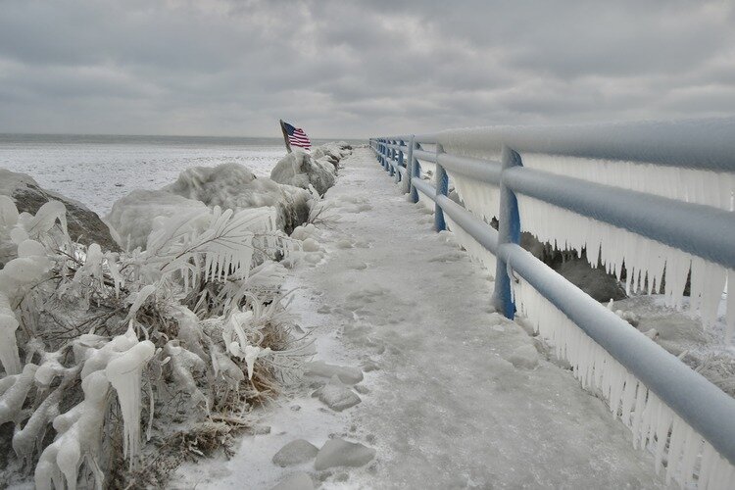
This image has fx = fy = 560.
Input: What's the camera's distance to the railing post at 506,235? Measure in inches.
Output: 142.8 inches
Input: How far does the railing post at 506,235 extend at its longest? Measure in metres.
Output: 1.056 metres
